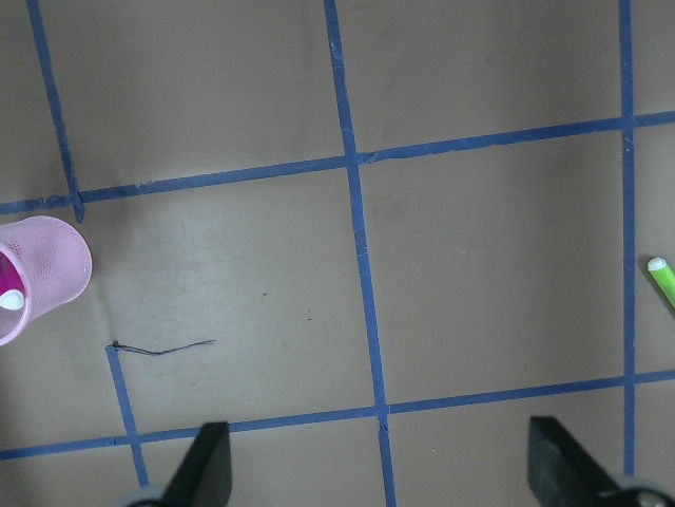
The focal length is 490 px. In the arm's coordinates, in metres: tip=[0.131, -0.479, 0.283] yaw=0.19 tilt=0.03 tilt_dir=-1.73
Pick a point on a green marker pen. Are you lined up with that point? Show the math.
Green marker pen: pixel (659, 269)
Where the gripper would land: (357, 271)
Error right in the picture: about 0.266 m
Error up in the picture: about -0.003 m
Picture right, in the arm's axes = (cos(yaw), sin(yaw)) = (cos(0.19), sin(0.19)) = (0.982, 0.189)
Picture up, in the arm's axes = (-sin(yaw), cos(yaw)) = (-0.189, 0.982)
Move = error right * picture right + error up * picture up = 0.266 * (0.982, 0.189) + (-0.003) * (-0.189, 0.982) = (0.262, 0.047) m
Goal = tip + move = (0.131, -0.479) + (0.262, 0.047) = (0.393, -0.432) m
Distance to move = sqrt(0.262^2 + 0.047^2) = 0.266 m
Lined up (within 0.02 m)? 0.266 >= 0.02, so no
